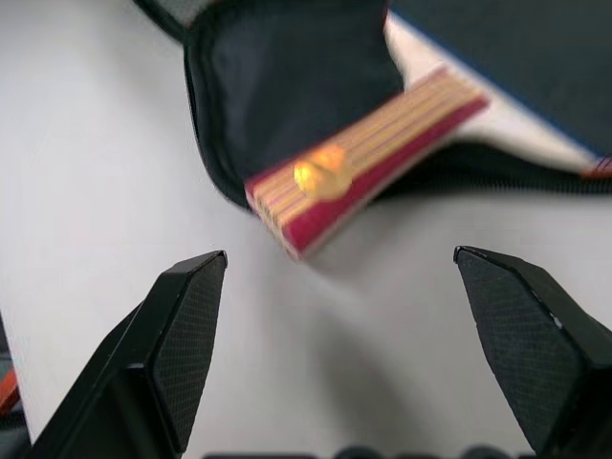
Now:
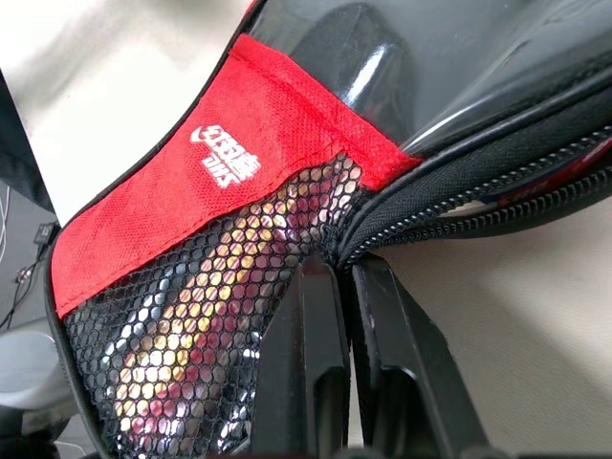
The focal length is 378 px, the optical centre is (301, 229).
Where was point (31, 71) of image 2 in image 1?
out of view
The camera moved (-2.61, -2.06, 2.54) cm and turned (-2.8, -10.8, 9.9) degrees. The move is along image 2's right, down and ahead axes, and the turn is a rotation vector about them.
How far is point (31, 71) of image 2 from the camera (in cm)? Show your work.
In image 1: out of view, so can't triangulate
Estimated depth ≈ 28.2 cm
